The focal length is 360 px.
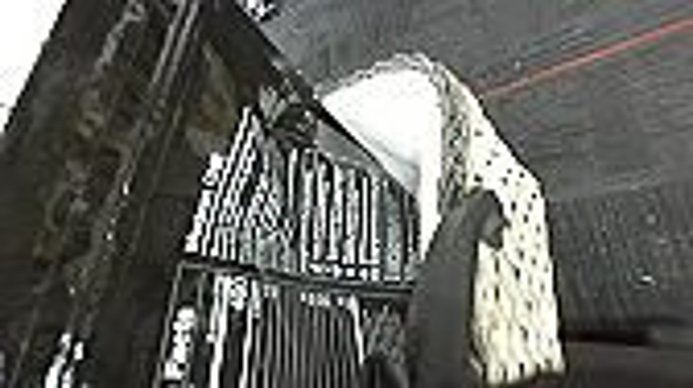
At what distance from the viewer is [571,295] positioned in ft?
2.119

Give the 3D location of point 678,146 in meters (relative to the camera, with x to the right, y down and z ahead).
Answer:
(0.552, -0.082, 0.576)

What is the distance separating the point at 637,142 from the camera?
609 mm

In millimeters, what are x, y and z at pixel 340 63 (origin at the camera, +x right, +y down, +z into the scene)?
(10, -382, 1030)

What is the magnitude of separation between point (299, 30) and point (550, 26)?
0.722 m

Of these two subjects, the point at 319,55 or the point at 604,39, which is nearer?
the point at 604,39

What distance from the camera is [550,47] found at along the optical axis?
698 millimetres

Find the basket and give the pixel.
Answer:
[505, 257]

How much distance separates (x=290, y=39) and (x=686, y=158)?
3.363 ft

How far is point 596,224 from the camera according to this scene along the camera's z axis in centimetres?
63.4

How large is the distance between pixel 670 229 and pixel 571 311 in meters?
0.204

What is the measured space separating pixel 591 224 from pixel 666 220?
0.099 metres

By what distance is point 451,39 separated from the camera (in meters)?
0.827

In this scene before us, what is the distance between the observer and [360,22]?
997 millimetres

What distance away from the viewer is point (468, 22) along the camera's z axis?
0.806 meters

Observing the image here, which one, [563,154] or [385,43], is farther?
[385,43]

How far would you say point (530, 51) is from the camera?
2.361ft
